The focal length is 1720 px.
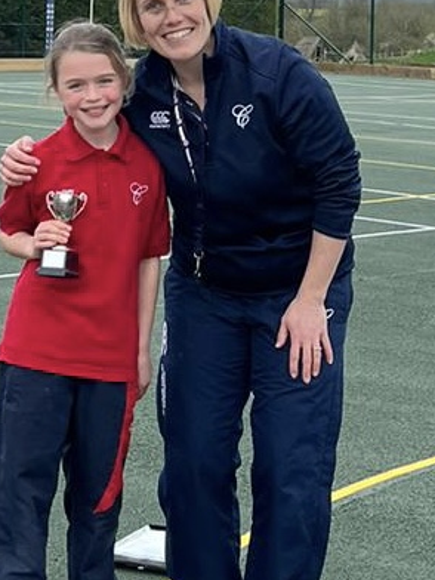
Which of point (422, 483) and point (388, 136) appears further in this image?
point (388, 136)

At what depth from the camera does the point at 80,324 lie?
451cm

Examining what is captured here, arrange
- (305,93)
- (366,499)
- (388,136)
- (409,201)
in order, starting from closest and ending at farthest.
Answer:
(305,93) < (366,499) < (409,201) < (388,136)

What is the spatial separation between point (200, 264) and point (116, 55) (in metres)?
0.61

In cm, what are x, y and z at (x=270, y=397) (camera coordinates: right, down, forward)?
(14, 29, 464)

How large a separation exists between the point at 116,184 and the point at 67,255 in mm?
255

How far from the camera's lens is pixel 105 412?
15.0 feet

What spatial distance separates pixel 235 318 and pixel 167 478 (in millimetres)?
503

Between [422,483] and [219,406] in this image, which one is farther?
[422,483]

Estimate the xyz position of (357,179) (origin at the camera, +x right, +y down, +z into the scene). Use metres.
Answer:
(0.37, -0.29, 4.55)

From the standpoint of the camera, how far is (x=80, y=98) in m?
4.43

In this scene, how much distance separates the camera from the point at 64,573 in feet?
19.0

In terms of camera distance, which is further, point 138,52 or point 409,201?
point 409,201

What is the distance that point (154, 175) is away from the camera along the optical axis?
4558 millimetres

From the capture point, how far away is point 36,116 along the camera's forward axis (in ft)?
89.0

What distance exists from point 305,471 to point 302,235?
25.0 inches

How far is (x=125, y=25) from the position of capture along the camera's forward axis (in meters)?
4.51

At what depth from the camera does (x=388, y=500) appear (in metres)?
6.66

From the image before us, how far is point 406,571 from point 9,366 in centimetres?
191

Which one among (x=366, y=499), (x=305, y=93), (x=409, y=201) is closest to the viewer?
(x=305, y=93)

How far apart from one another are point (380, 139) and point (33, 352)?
20.2 meters

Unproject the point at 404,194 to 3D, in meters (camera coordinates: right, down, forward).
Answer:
(1.89, -0.96, 17.42)

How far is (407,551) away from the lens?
6.02 metres
